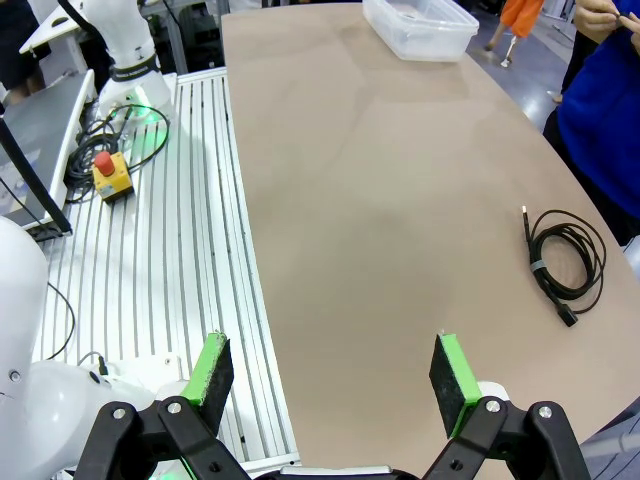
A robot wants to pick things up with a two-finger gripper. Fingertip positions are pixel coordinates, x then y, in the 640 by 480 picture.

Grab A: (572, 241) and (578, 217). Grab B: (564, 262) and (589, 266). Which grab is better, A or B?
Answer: A

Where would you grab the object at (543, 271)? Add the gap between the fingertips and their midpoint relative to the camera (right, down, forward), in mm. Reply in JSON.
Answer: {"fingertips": [[572, 283], [579, 307]], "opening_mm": 38, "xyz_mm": [367, 69, 428]}

